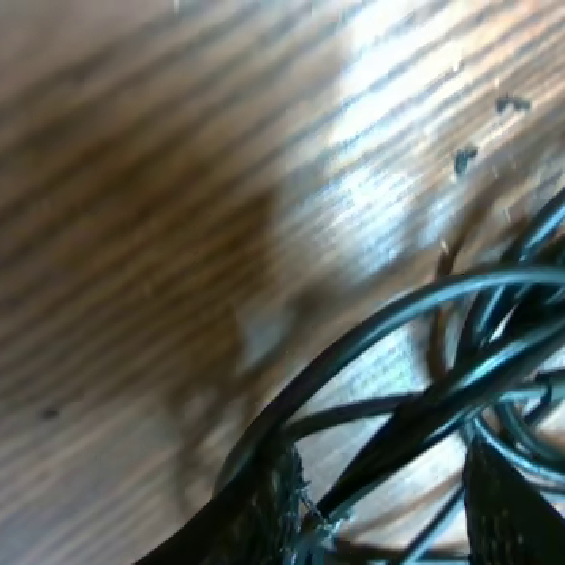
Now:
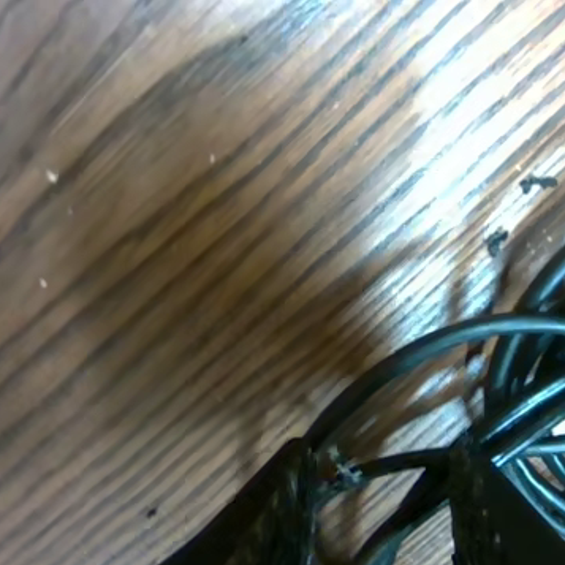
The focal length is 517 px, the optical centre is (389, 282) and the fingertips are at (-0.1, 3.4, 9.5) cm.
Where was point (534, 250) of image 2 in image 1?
[498, 175]
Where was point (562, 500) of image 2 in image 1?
[505, 447]
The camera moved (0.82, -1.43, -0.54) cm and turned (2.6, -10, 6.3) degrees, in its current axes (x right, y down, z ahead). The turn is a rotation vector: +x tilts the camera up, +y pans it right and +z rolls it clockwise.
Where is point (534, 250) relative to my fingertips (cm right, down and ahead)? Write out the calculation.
In image 1: (498, 175)
Lens distortion: small
With the camera's turn undone = (498, 175) rotated by (-2.6, 10, -6.3) degrees = (583, 177)
Parallax in y = 177 - 250 = -73 px
Pixels from centre = 177 - 282 = -105 px
Depth = (focal length · move down - pixels from centre · move ahead) / parallax = (517 · (-1.43) - (-105) · (-0.54)) / (-73) = (-739.31 - 56.7) / (-73) = -796.01 / (-73) = 10.9 cm
Right of the camera = (x - centre x) · depth / focal length = (534 - 389) · 10.9 / 517 = 3.1 cm
Down from the camera = (y - centre y) · depth / focal length = (250 - 282) · 10.9 / 517 = -0.7 cm
From the fingertips = (right, down, depth) - fingertips = (3.1, -0.7, 10.9) - (-0.1, 3.4, 9.5) = (3.2, -4.1, 1.4) cm
Would closing now pinch that exact spot? no
